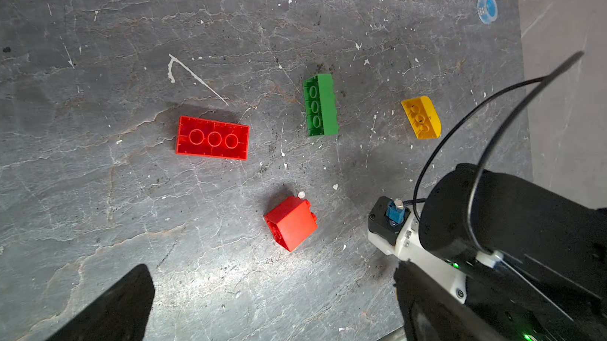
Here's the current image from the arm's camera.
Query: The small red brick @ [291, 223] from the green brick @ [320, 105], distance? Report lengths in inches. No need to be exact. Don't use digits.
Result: five inches
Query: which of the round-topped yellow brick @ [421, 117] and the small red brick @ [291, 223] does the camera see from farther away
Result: the round-topped yellow brick
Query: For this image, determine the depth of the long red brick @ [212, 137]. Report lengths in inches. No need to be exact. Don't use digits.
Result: nine inches
